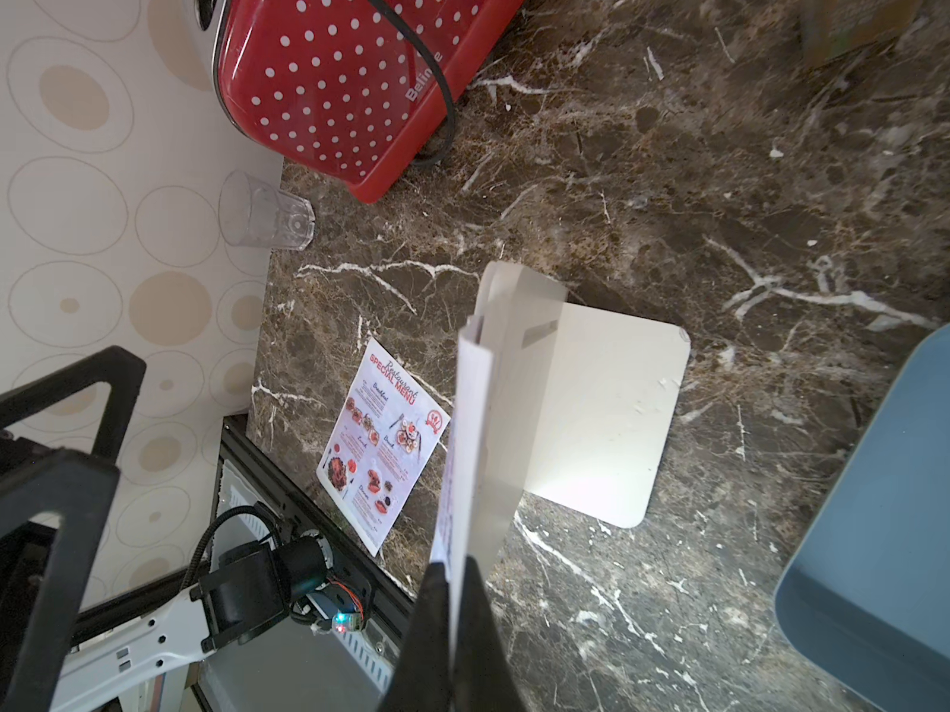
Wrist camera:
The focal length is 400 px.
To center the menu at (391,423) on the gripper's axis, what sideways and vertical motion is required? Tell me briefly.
You'd move 71 mm to the left and 182 mm down.
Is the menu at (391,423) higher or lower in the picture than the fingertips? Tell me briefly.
In the picture, the menu at (391,423) appears higher than the fingertips.
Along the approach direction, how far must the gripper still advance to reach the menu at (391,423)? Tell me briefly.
311 mm.
